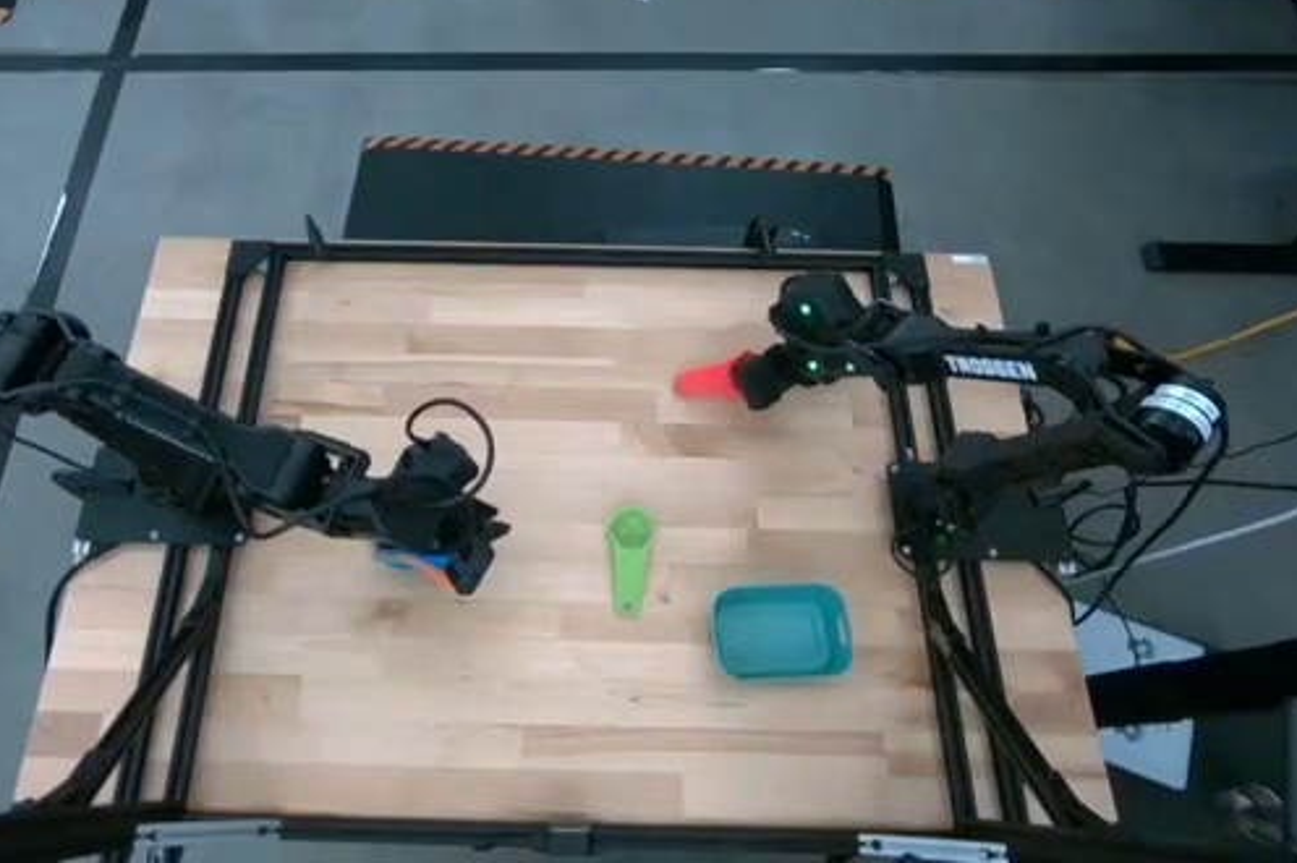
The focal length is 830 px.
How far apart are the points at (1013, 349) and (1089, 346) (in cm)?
6.2
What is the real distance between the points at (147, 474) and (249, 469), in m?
0.251
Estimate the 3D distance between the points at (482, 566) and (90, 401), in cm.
36.3
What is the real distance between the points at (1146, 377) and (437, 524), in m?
0.658
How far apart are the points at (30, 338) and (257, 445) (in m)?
0.207
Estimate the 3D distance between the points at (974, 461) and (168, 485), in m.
0.865
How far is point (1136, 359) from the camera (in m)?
0.715
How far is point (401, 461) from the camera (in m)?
0.898
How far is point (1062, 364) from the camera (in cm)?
70.9
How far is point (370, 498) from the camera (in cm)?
69.5
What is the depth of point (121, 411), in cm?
67.8
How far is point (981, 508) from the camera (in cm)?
95.4
